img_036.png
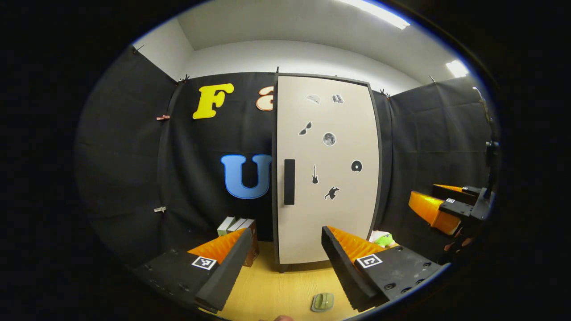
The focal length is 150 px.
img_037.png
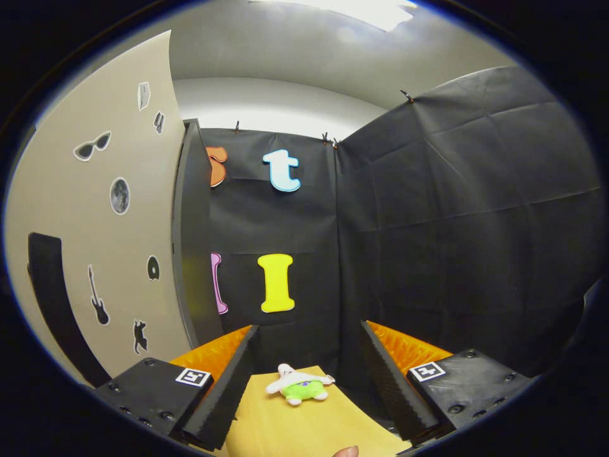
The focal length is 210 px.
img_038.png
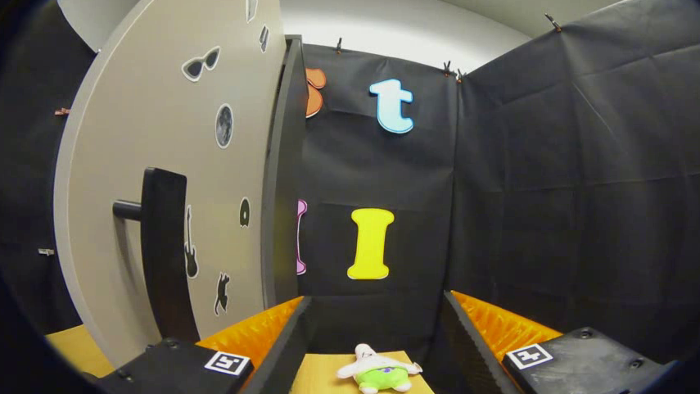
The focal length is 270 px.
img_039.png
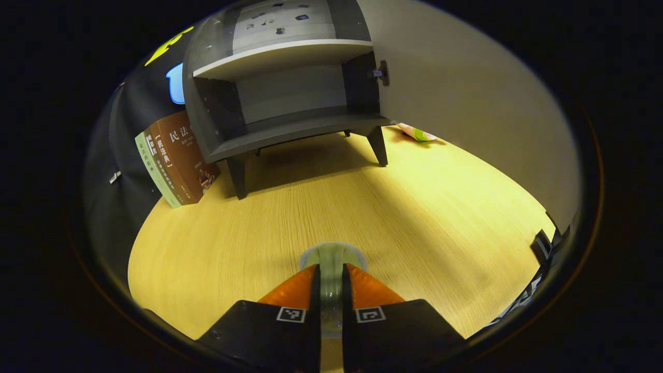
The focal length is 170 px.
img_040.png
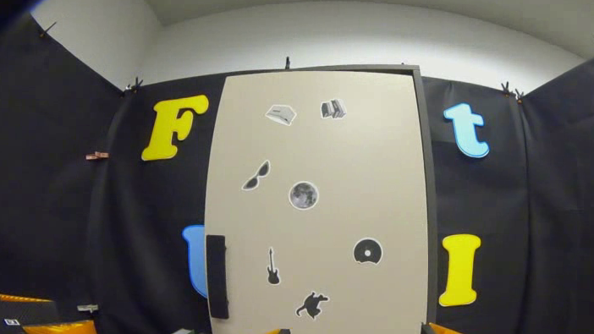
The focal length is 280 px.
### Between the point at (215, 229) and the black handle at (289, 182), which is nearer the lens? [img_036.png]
The black handle at (289, 182)

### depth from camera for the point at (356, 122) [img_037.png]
1.480 m

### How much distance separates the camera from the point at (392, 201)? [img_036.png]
0.882 m

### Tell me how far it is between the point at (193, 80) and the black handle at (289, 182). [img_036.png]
1.195 m

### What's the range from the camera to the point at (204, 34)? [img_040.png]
1.157 m

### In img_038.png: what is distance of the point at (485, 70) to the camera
0.945 m

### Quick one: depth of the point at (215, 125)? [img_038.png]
0.199 m

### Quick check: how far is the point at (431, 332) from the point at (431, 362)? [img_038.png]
0.216 m

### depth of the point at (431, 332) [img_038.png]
1.089 m

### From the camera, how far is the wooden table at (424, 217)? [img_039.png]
0.225 m

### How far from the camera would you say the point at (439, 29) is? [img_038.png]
1.190 m

